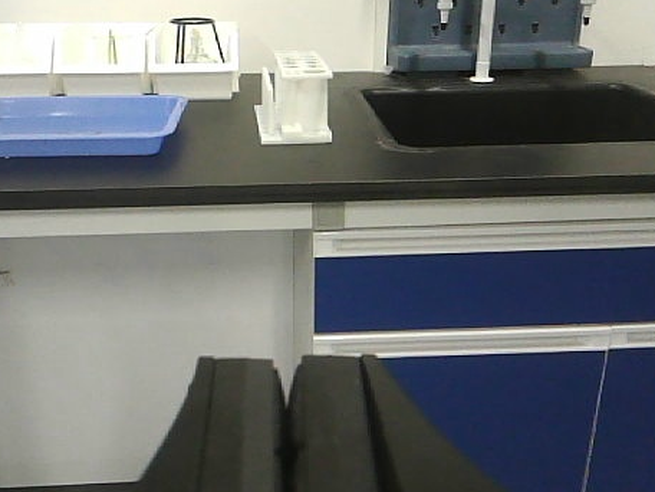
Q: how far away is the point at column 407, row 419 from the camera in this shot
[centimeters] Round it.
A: The estimated depth of the point at column 407, row 419 from the camera is 10 cm.
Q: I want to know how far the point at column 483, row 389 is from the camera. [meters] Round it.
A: Along the camera's viewing axis, the point at column 483, row 389 is 0.97 m out.
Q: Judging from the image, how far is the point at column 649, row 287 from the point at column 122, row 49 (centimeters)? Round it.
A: The estimated distance from the point at column 122, row 49 to the point at column 649, row 287 is 93 cm.
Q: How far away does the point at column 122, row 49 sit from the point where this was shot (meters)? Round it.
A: The distance between the lens and the point at column 122, row 49 is 1.25 m.
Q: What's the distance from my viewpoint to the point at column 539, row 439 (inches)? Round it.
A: The z-distance from the camera to the point at column 539, row 439 is 40 in.
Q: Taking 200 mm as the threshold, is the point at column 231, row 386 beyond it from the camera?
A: no
